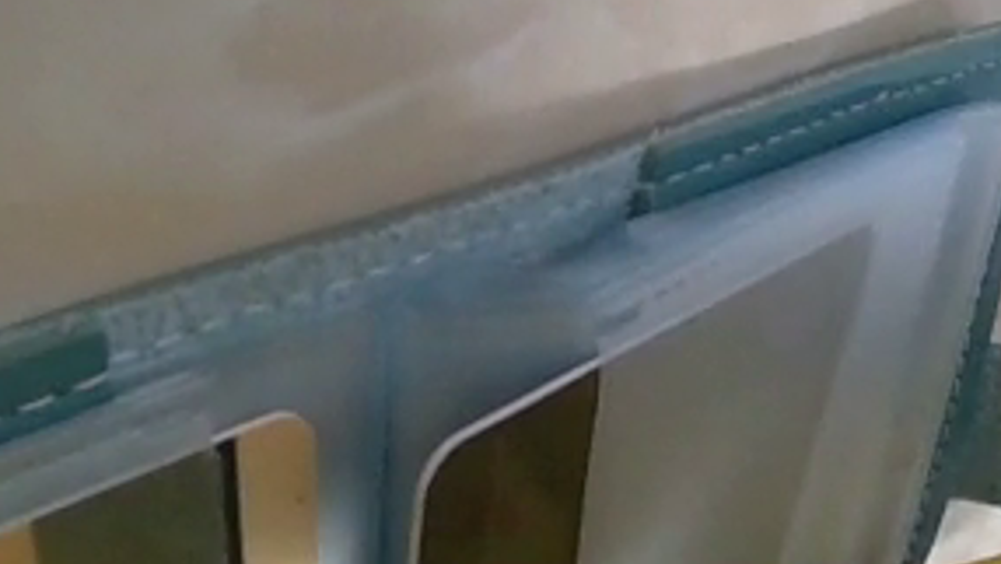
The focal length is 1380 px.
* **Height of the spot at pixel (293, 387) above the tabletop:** 0cm
